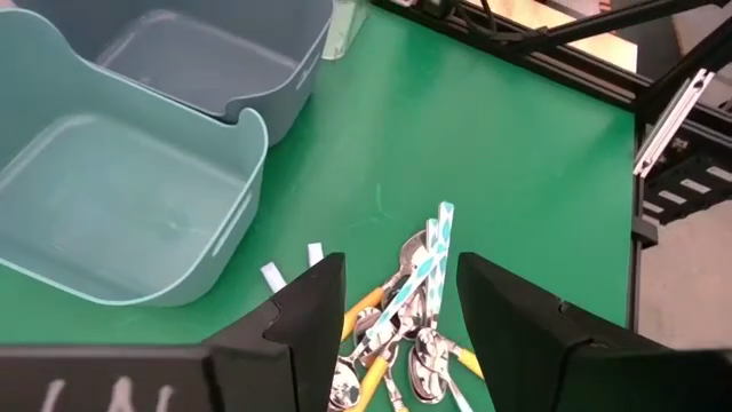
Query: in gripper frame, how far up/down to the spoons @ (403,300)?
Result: 15.2 centimeters down
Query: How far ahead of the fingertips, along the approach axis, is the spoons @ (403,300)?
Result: 21.4 centimeters
